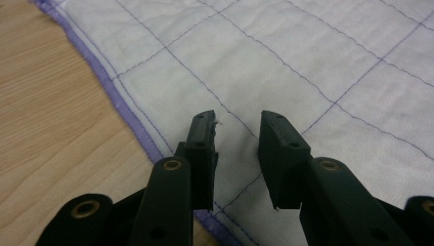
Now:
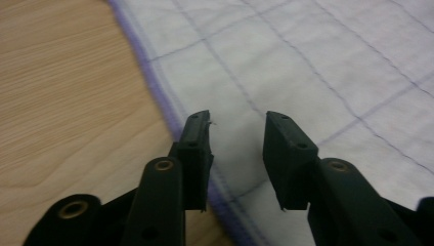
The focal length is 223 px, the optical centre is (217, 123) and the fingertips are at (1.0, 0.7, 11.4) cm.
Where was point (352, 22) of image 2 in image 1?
[312, 6]
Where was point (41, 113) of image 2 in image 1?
out of view
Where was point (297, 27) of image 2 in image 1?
[258, 20]
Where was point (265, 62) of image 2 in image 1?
[232, 61]
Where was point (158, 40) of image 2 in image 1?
[117, 56]
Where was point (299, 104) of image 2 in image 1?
[272, 98]
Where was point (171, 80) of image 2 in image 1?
[137, 96]
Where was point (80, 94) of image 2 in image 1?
[38, 113]
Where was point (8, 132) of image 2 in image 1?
out of view
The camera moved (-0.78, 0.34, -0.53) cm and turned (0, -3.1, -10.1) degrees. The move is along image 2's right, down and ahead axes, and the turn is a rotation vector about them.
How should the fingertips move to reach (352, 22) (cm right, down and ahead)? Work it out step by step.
In image 1: (312, 6)
Lens distortion: small
Corrected for the turn = (312, 6) rotated by (0, 3.1, 10.1) degrees = (346, 23)
Disparity in x = 346 - 352 = -6 px, too small to triangulate
Depth ≈ 15.9 cm
Right of the camera ≈ 9.8 cm
Down from the camera ≈ -7.3 cm
From the fingertips = (right, down, depth) - fingertips = (9.8, -7.3, 15.9) - (1.0, 0.7, 11.4) = (8.8, -8.0, 4.5) cm
Is that point where the fingertips would close? no
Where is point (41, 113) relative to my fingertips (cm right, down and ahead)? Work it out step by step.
In image 1: out of view, so can't triangulate
Depth ≈ 12.8 cm
Right of the camera = (x - centre x) × depth / focal length = (41 - 217) × 12.8 / 223 = -10.1 cm
Down from the camera = (y - centre y) × depth / focal length = (113 - 123) × 12.8 / 223 = -0.6 cm
From the fingertips = (right, down, depth) - fingertips = (-10.1, -0.6, 12.8) - (1.0, 0.7, 11.4) = (-11.1, -1.3, 1.4) cm
Is that point where the fingertips would close? no
